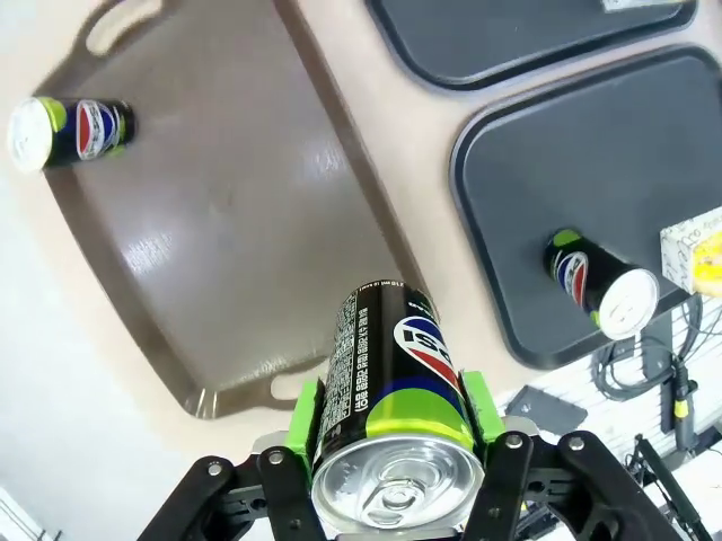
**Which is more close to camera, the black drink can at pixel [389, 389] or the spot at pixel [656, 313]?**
the black drink can at pixel [389, 389]

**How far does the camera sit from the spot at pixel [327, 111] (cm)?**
30.3 centimeters

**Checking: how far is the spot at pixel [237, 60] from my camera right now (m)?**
0.283 meters

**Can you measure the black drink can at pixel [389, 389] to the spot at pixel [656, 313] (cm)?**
41.0 centimeters

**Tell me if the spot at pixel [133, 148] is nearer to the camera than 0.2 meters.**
no

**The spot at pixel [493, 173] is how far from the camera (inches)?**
12.7 inches

